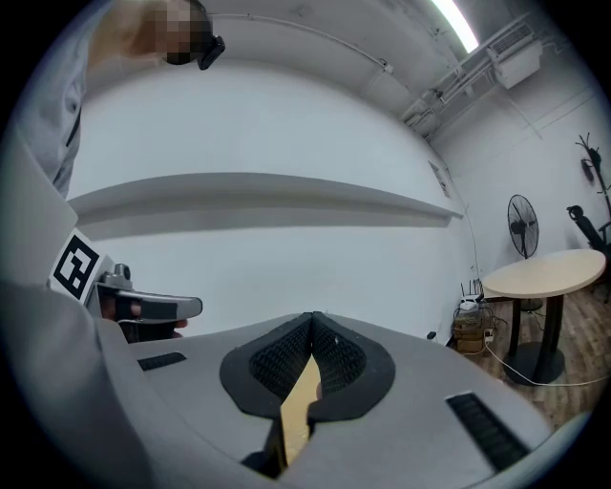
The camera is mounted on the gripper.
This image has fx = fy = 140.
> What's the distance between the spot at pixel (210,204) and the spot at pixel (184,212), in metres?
0.114 m
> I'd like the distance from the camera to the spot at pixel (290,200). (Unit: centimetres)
68.1 cm
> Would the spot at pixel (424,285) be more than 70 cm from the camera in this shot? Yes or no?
yes
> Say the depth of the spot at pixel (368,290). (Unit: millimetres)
726 mm
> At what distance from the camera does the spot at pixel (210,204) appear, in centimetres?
53.1 cm
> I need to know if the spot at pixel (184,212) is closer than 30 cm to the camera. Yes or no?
no
